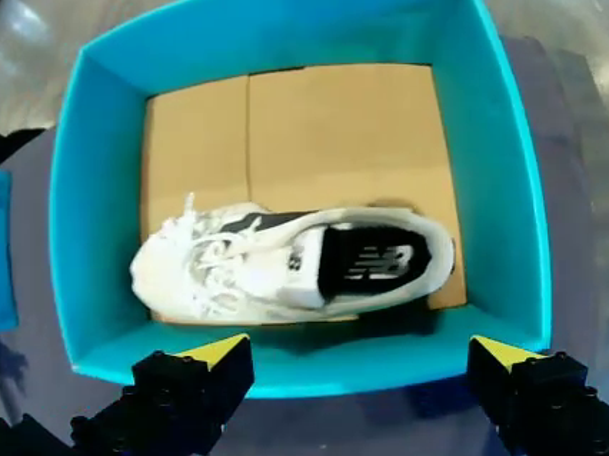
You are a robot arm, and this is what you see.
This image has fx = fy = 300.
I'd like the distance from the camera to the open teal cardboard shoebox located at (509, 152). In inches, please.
6.4 inches
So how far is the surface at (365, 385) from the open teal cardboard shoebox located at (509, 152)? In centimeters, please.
17.6 centimeters
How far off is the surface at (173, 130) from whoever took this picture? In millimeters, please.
320 millimeters
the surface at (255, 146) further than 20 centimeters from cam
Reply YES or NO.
YES
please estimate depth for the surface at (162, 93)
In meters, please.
0.325 meters
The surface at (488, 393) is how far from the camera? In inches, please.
3.0 inches
